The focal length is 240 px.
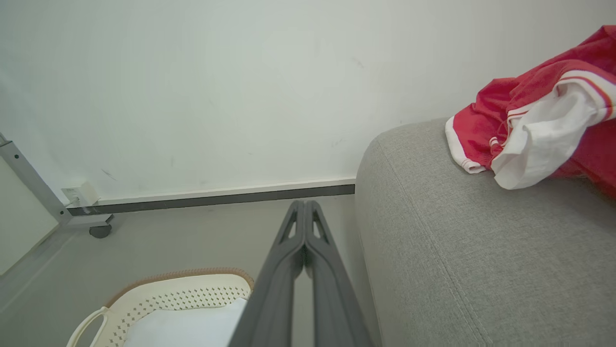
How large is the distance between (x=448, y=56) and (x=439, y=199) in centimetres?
51.3

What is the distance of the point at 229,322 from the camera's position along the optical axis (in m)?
0.475

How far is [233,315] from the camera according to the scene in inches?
18.93

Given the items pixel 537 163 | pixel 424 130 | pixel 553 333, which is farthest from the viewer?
pixel 424 130

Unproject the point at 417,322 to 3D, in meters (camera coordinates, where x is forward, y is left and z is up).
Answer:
(0.230, -0.109, -0.129)

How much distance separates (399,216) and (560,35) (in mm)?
707

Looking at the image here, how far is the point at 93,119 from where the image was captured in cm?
71.8

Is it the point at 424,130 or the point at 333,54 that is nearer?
the point at 424,130

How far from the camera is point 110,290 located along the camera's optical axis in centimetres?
63.6

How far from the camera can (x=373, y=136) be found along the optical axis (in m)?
0.725

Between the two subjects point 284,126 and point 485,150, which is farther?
point 284,126

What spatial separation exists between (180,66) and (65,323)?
0.738 metres

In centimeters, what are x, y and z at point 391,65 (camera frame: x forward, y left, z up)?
(60.6, -21.6, 32.8)

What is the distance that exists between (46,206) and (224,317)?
2.522ft

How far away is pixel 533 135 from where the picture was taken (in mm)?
174

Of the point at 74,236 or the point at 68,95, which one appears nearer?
the point at 68,95

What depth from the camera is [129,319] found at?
1.497 feet

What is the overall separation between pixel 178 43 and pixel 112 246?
26.85 inches

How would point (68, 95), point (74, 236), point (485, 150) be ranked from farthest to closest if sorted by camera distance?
1. point (74, 236)
2. point (68, 95)
3. point (485, 150)

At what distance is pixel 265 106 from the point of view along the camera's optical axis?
682 mm

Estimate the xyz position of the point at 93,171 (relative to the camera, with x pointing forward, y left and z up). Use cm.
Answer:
(83.1, 77.6, 7.4)

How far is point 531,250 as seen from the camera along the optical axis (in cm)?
19.7
